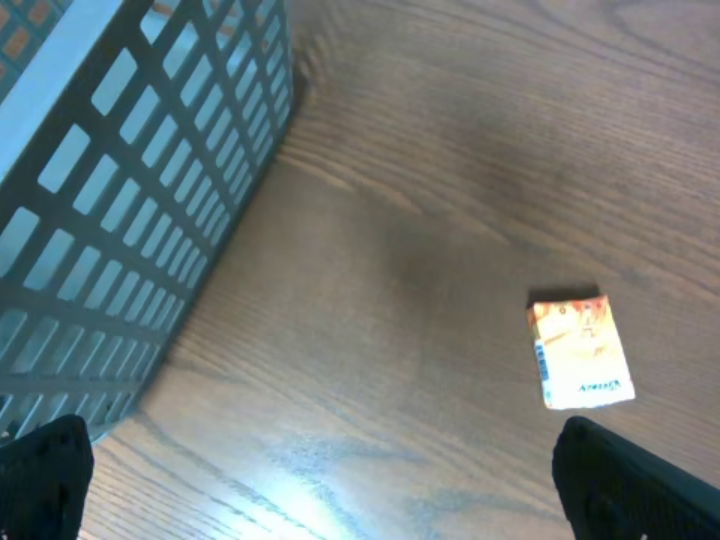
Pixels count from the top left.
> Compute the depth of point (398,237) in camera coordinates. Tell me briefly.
The camera is 40.7 cm from point (398,237).
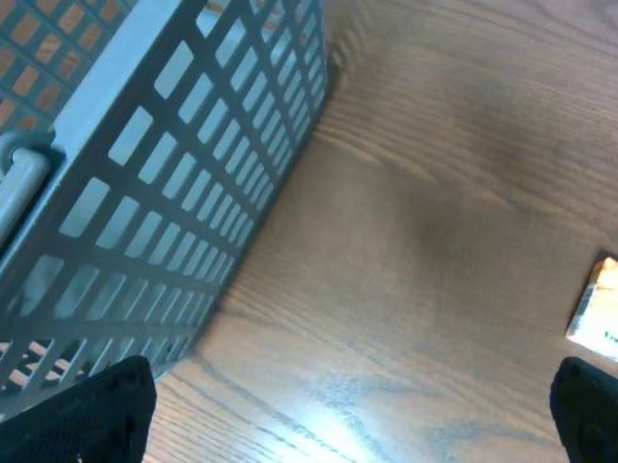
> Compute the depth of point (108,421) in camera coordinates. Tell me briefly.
The camera is 8.8 cm from point (108,421).
